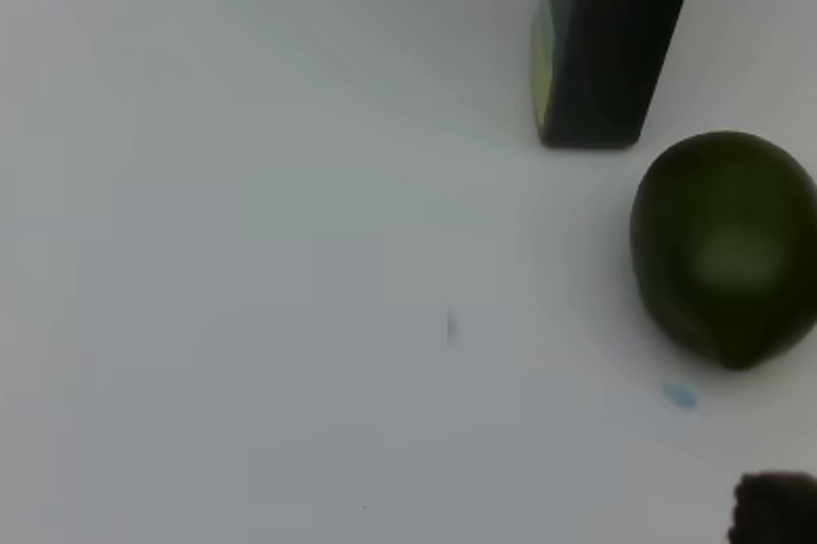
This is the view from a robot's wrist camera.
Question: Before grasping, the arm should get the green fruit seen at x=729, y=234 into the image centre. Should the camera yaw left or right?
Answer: right

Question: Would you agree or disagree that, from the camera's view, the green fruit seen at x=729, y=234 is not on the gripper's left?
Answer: agree

